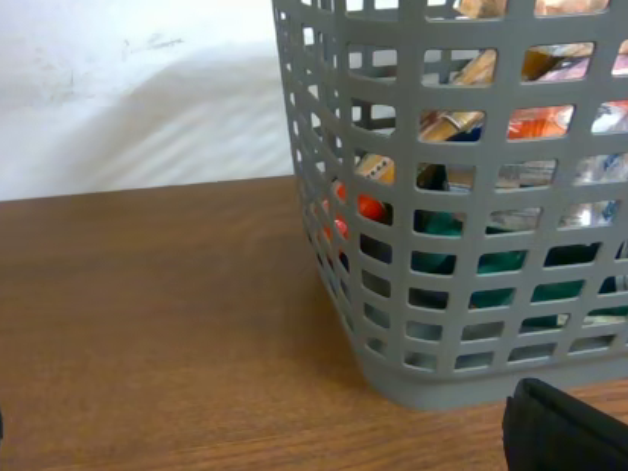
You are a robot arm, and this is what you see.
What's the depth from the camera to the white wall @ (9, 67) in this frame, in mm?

515 mm

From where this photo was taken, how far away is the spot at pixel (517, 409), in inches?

3.9 in

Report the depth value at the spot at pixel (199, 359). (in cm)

35.1 cm

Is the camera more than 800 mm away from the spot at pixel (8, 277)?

No

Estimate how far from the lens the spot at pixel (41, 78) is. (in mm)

528 mm

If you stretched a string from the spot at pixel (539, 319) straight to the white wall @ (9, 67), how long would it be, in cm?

56.5 cm

